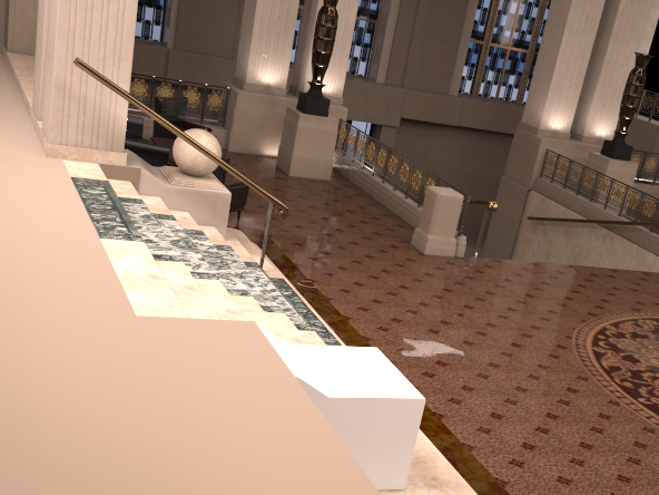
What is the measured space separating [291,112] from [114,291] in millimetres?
9802

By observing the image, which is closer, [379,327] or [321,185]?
[379,327]

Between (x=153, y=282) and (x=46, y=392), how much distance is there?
196cm

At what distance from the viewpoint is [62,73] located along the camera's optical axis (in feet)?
31.3

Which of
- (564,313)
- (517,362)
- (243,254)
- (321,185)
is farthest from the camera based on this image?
(321,185)

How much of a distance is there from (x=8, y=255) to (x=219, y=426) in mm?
2617

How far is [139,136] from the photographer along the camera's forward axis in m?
14.3

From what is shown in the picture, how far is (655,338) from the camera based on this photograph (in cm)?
1114

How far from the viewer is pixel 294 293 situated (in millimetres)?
9772

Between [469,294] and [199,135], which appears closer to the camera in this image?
[199,135]

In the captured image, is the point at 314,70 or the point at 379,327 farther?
the point at 314,70

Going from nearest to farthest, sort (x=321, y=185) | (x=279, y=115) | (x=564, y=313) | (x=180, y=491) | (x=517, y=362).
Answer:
(x=180, y=491), (x=517, y=362), (x=564, y=313), (x=321, y=185), (x=279, y=115)

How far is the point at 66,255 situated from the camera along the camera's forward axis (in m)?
7.02

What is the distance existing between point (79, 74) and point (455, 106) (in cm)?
1681

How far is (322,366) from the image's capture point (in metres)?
6.32

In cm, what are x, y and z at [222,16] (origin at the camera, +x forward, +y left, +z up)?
(2313, 237, 508)

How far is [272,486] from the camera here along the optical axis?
4403mm

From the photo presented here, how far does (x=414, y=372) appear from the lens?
343 inches

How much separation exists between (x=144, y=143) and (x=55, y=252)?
230 inches

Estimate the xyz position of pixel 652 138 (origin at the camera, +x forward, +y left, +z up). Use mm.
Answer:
(23344, -7622, 2545)

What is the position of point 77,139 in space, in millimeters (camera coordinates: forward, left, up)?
(9779, 2394, 995)

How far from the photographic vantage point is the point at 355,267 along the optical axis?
1163cm

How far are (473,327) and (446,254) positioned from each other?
270 centimetres
